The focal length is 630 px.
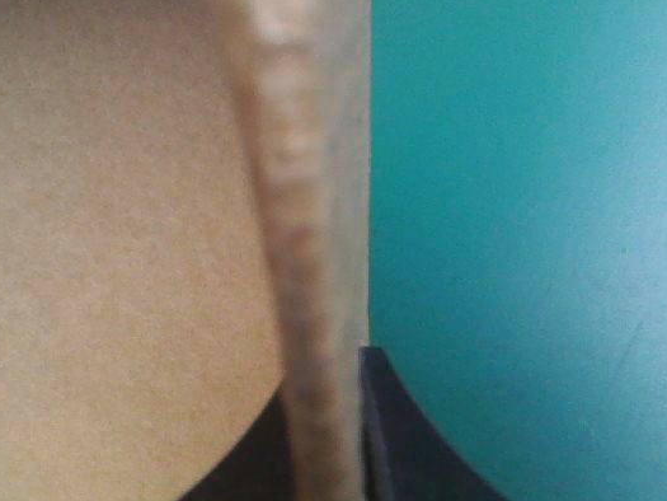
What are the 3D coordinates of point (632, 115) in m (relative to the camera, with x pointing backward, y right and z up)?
(-0.335, 0.159, 0.072)

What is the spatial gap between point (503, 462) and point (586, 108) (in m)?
0.20

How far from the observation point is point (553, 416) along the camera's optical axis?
0.31 meters

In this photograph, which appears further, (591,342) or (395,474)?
(591,342)

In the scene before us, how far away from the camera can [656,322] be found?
0.30 m

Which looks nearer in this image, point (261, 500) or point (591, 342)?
point (261, 500)

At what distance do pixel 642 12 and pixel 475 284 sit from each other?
17.8 cm

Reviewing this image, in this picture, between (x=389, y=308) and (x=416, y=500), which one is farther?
(x=389, y=308)

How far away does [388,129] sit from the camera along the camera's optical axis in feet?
1.34

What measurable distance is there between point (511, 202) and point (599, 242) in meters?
0.05

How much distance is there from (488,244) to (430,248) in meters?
0.03

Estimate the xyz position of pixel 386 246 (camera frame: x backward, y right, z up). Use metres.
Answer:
(-0.383, 0.033, 0.003)

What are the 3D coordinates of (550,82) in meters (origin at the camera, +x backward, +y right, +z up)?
(-0.363, 0.126, 0.098)

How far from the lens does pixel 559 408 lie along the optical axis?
312 millimetres

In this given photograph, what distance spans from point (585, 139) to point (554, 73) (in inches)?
1.87

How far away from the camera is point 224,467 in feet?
0.26

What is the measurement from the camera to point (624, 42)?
0.35 metres

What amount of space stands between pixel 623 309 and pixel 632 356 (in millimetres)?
23

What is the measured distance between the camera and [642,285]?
0.31 metres

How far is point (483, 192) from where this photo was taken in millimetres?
363

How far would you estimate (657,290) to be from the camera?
12.06 inches
